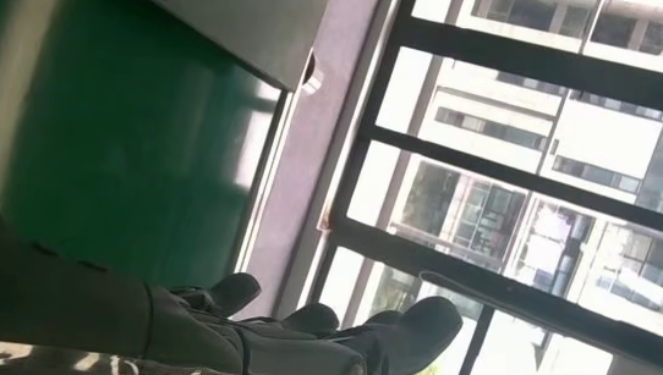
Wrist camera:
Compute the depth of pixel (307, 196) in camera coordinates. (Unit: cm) 273
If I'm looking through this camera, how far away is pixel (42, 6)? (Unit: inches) 15
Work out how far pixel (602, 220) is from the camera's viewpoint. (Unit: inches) 95
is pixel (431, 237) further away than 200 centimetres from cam Yes
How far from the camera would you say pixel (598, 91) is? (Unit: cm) 250
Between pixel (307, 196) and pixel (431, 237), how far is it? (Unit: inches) 26
